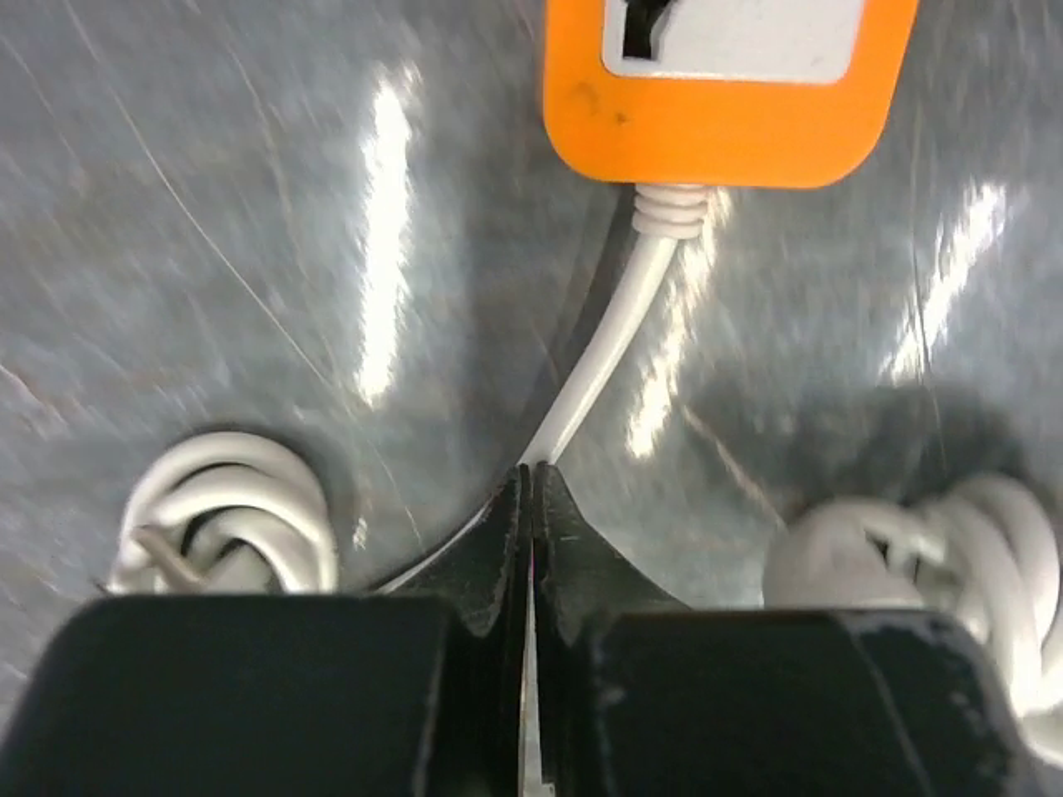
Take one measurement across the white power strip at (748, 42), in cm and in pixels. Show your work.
True span ≈ 3.2 cm
Opposite edges: (603, 42), (854, 42)
Span in the image = 854 - 603 = 251 px
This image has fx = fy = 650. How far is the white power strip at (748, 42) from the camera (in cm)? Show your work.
Depth = focal length · true span / span in the image = 650 · 3.2 / 251 = 8.3 cm
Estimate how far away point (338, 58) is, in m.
0.113
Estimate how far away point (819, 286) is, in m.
0.136
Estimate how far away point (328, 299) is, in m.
0.135
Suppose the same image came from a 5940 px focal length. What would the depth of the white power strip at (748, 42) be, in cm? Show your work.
Depth = focal length · true span / span in the image = 5940 · 3.2 / 251 = 75.7 cm
